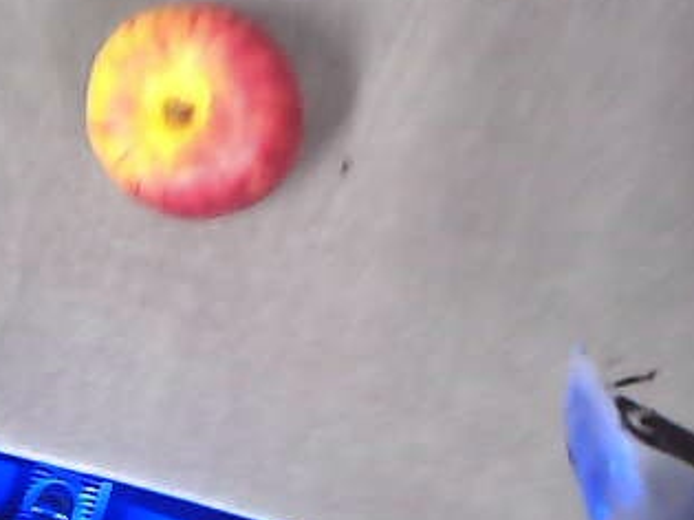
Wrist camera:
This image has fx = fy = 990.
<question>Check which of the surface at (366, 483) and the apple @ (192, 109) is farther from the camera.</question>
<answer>surface at (366, 483)</answer>
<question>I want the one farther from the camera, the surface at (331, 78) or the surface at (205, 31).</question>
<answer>surface at (331, 78)</answer>
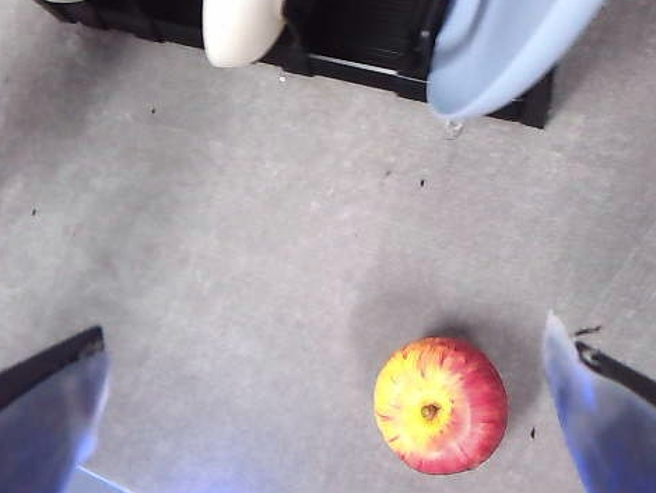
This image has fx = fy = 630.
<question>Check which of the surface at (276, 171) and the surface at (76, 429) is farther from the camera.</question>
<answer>surface at (276, 171)</answer>
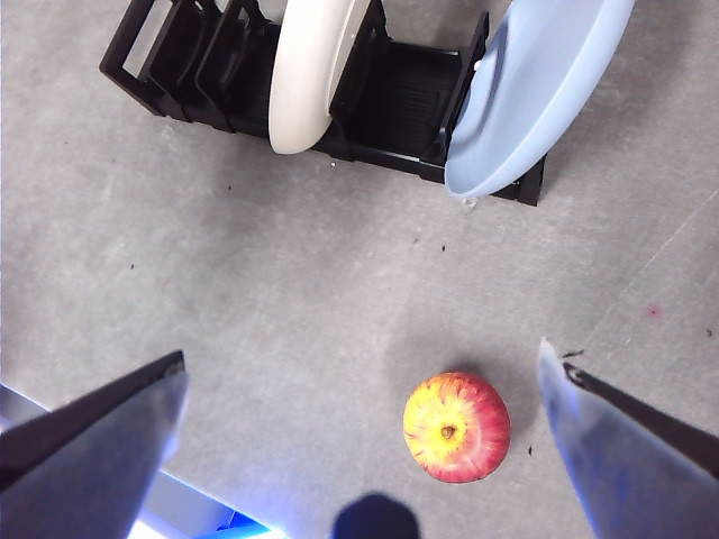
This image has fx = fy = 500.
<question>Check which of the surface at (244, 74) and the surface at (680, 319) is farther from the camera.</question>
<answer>surface at (244, 74)</answer>
